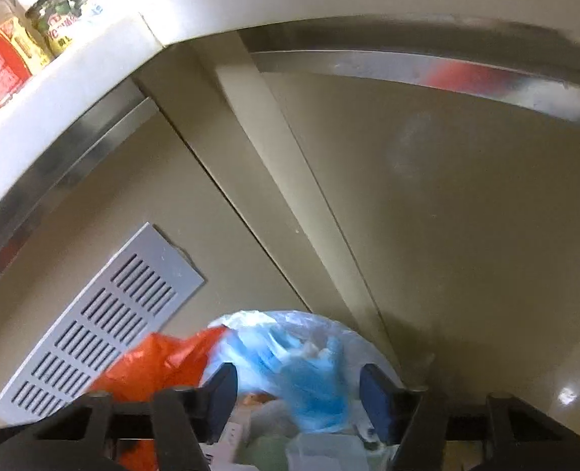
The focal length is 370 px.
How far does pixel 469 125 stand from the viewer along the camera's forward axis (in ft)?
0.392

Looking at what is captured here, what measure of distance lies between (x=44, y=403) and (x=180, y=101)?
28.7 cm

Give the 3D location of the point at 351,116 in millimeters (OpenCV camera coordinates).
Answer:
(29, -58, 176)

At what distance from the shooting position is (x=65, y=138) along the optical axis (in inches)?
8.66

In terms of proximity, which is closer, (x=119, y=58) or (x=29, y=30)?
(x=119, y=58)

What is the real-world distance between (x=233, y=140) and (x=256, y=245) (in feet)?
0.341

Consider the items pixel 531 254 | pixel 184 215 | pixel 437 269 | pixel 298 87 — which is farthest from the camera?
pixel 184 215

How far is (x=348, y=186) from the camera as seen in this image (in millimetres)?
236

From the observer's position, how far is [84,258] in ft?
0.854

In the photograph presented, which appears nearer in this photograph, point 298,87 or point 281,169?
point 298,87

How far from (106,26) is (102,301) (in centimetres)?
21.0

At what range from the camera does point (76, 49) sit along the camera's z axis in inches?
7.40

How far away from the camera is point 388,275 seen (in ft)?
0.941

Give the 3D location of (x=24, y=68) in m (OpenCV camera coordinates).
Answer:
(-0.357, -0.243, 0.390)

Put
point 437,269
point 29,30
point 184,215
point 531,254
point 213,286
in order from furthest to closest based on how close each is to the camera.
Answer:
point 29,30
point 213,286
point 184,215
point 437,269
point 531,254

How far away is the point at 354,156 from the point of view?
202 millimetres

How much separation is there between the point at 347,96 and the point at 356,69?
0.020 metres

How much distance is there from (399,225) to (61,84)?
0.223m

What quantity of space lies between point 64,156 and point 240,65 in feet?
0.434

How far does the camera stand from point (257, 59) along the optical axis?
200 millimetres

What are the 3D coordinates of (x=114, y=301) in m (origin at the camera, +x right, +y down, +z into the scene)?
(-0.146, 0.052, 0.288)

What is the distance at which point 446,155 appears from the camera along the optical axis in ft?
0.465
